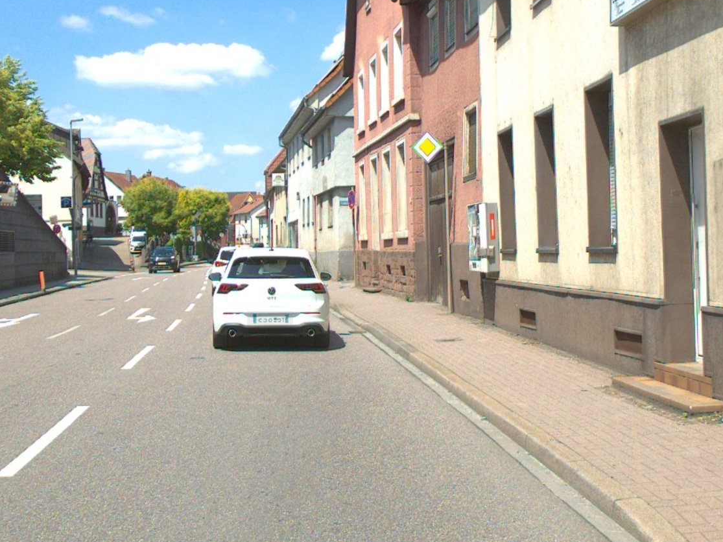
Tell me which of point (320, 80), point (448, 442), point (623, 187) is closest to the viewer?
point (448, 442)

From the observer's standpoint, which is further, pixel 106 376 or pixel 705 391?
pixel 106 376

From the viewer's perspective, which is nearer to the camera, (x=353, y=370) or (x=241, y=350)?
(x=353, y=370)

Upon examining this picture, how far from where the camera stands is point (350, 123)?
125 ft

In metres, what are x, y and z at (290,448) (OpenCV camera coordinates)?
(-0.54, 1.28, 7.97)

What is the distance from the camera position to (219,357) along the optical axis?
14524 millimetres

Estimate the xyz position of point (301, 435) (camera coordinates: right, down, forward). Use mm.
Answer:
(-491, 1269, 8526)

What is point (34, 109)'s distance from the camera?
5263cm

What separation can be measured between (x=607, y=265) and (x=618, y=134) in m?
1.34

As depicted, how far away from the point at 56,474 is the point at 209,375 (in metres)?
5.36

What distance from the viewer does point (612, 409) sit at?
8.83m

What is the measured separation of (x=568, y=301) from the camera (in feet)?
40.5

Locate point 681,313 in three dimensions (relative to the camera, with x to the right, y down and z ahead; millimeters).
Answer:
(2871, 359, 9432)

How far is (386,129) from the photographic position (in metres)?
27.5

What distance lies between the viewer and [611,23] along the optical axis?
10.5m

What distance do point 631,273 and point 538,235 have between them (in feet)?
11.4

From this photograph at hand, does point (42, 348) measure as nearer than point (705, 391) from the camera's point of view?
No

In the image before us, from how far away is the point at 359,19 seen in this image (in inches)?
1255

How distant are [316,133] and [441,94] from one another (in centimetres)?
2099

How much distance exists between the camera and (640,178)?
997 cm

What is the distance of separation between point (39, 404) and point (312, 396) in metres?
2.65

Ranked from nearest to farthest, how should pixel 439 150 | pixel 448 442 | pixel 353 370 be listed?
pixel 448 442 < pixel 353 370 < pixel 439 150

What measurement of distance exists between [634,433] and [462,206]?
1200cm
